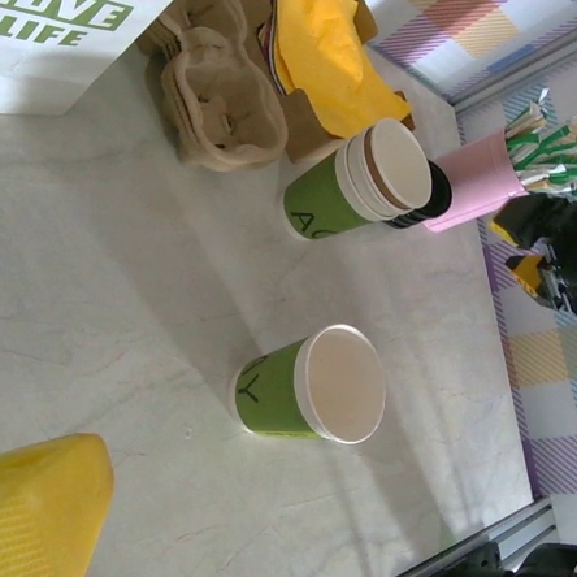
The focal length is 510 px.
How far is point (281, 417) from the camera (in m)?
0.376
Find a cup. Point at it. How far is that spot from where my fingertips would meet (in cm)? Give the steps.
Where the fingertips would meet: at (359, 459), depth: about 9.3 cm
Cup: at (317, 387), depth: about 36.1 cm
Ahead = object depth - fingertip depth = 36.1 - 9.3 = 26.8 cm
Right of the fingertips: about -2.7 cm
Down from the fingertips: about 5.0 cm
Total distance = sqrt(ahead^2 + right^2 + down^2) = sqrt(26.8^2 + (-2.7)^2 + 5.0^2) = 27.4 cm
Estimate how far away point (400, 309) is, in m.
0.653
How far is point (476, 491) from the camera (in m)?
0.671
